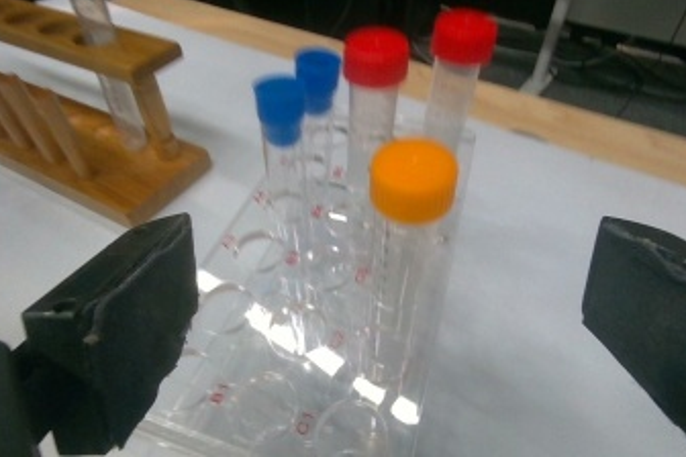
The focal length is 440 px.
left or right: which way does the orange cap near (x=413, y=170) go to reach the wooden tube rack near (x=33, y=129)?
left

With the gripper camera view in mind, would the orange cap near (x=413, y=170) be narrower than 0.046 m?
yes

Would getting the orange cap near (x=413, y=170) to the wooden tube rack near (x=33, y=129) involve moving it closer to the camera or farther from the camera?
farther

